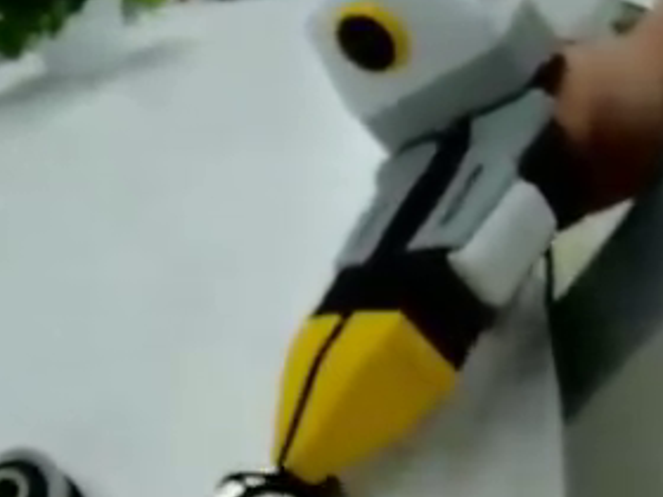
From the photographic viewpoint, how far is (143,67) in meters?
0.69

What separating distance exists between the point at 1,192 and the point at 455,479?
391 millimetres

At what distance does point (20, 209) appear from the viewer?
0.32 metres

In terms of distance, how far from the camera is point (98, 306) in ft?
0.73

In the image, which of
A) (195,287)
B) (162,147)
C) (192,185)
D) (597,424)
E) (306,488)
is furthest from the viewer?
(162,147)

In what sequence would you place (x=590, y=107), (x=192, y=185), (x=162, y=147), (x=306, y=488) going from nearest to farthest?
(x=306, y=488)
(x=590, y=107)
(x=192, y=185)
(x=162, y=147)

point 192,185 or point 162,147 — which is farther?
point 162,147

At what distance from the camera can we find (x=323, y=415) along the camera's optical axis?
0.386 feet

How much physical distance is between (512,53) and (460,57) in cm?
1.7

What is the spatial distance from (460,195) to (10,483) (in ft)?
0.53

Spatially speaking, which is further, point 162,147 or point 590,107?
point 162,147

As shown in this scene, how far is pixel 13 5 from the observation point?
0.56m

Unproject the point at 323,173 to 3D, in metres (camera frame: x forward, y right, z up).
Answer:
(0.333, -0.005, 0.050)

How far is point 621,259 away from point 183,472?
198 millimetres

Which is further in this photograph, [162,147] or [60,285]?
[162,147]

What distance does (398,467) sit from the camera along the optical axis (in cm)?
15.3

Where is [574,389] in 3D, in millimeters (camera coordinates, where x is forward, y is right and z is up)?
(204, 112, -61)

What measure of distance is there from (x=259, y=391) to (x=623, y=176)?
0.17 meters

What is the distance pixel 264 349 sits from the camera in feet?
0.65

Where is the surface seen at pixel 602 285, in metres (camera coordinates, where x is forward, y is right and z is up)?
(0.205, 0.124, -0.014)

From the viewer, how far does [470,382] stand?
0.602ft

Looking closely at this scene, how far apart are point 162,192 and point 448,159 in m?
0.21

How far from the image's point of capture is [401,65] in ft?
0.53
